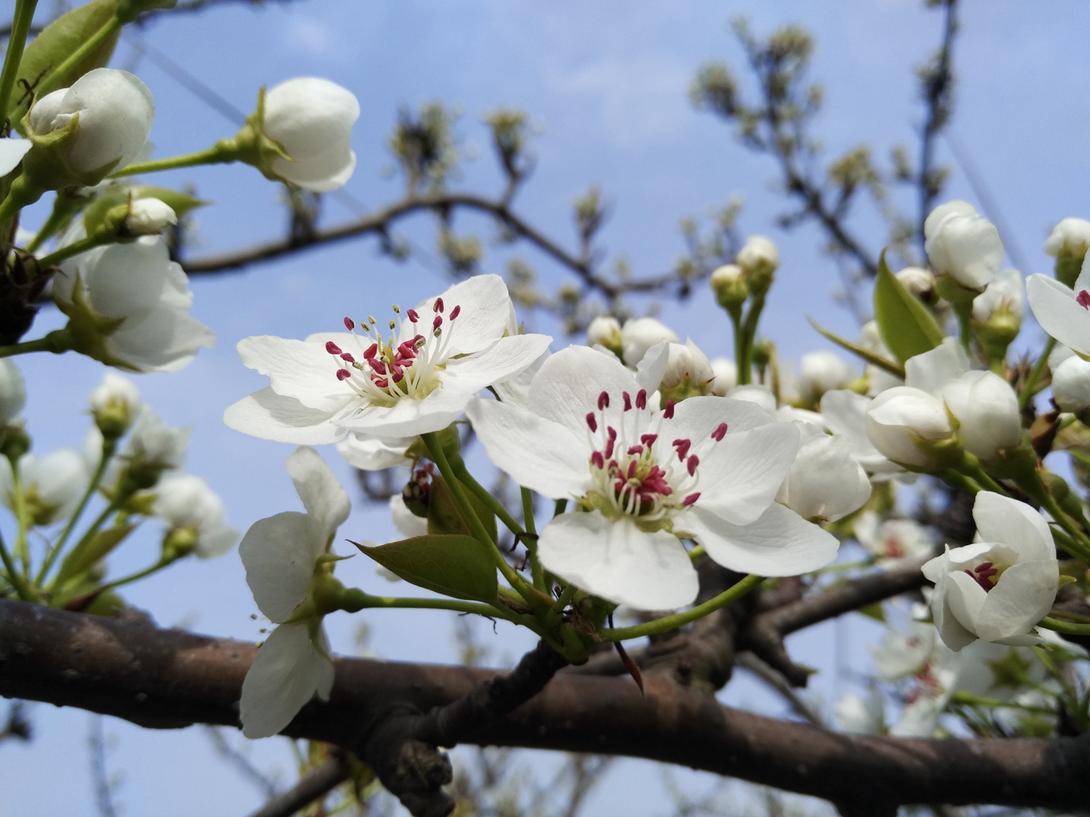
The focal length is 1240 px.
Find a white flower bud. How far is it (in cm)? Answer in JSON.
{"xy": [99, 119], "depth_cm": 13.8}
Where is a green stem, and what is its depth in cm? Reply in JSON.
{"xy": [686, 615], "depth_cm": 12.2}
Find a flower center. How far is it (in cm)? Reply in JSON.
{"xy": [642, 461], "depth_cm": 12.3}
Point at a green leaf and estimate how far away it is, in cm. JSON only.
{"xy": [441, 564], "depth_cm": 12.0}
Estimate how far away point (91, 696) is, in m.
0.152
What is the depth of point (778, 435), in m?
0.118
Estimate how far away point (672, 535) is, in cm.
11.8
